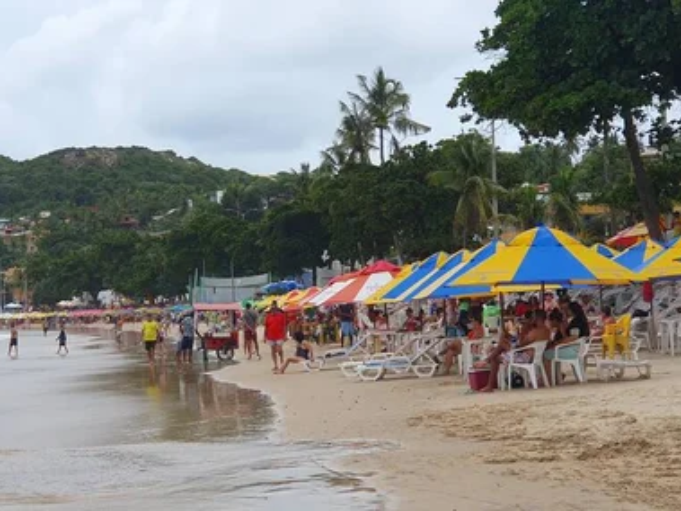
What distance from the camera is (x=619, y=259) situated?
21784 millimetres

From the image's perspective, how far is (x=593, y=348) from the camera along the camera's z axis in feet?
56.1

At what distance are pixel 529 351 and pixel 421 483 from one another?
614 centimetres

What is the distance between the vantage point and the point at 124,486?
10.1 m

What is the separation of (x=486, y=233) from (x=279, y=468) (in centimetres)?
3921

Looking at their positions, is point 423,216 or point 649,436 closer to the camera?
point 649,436

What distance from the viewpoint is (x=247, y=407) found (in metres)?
17.9

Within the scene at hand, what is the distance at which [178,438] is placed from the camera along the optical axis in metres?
14.2

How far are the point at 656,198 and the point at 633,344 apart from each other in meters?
14.4

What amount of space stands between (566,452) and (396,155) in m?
46.6

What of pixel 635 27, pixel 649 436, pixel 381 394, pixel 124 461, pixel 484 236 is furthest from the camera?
pixel 484 236

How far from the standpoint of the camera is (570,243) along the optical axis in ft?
53.1

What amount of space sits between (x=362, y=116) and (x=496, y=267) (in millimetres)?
44654

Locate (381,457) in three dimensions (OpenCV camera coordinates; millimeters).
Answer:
(359, 1756, 10689)

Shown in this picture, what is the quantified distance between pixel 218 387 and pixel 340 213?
3661 centimetres

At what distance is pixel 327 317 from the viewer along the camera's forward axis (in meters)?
46.4

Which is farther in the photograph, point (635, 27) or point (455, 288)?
point (635, 27)

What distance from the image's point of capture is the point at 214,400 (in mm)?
19946

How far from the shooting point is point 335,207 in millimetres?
59624

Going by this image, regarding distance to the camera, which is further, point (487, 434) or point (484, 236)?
point (484, 236)

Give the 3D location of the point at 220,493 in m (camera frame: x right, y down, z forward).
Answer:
(-0.91, 1.80, 9.30)

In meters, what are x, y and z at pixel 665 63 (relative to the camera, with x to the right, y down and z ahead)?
(6.81, -4.01, 25.79)

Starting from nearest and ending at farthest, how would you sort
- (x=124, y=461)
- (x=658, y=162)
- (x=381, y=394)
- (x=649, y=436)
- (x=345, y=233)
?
(x=649, y=436) → (x=124, y=461) → (x=381, y=394) → (x=658, y=162) → (x=345, y=233)
